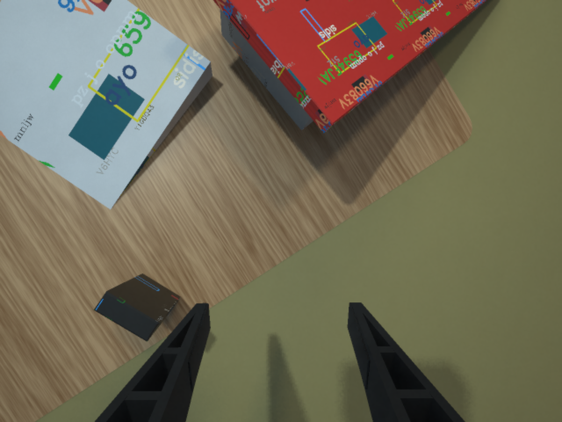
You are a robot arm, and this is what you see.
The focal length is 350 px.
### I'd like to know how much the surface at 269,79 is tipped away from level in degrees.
90°

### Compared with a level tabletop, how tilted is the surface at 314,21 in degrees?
21°

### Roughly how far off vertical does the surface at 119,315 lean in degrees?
90°

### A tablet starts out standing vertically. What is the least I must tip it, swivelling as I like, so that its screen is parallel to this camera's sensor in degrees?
82°

